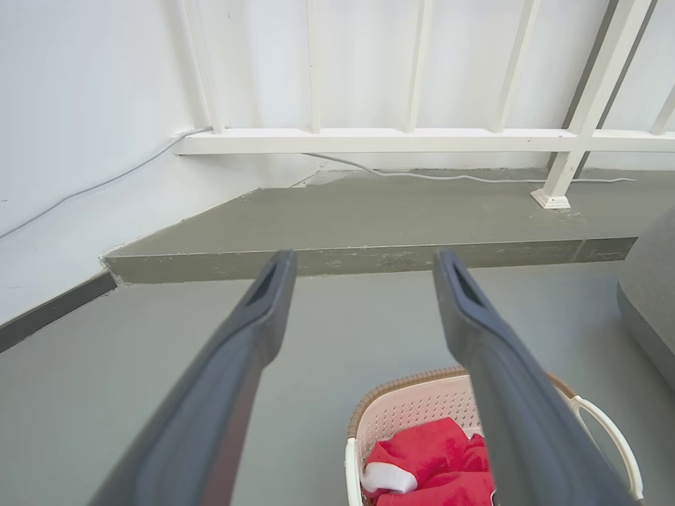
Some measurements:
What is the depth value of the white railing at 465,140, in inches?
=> 28.0 in
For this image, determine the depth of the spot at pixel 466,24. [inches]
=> 30.9 in
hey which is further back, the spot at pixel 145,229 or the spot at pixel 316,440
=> The spot at pixel 145,229
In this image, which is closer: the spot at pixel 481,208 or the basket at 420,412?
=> The basket at 420,412
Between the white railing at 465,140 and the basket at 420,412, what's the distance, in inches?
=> 21.4 in
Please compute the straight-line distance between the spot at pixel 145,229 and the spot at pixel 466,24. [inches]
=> 34.7 in
